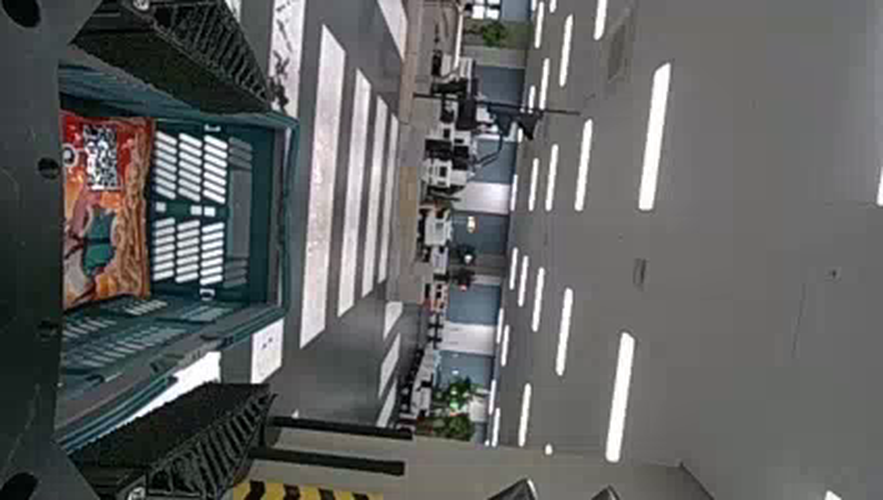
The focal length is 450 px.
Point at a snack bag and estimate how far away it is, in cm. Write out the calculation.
Position in the image: (109, 142)
Endpoints: (109, 119), (109, 296)
Size in the image = 296 - 119 = 177 px
Actual size ≈ 14.8 cm
Distance = focal length × actual size / size in the image = 450 × 14.8 / 177 = 37.6 cm
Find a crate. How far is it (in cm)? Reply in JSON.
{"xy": [221, 171], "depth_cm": 45.3}
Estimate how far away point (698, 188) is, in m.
3.200
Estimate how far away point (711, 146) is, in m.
3.071
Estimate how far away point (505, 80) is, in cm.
1416.0
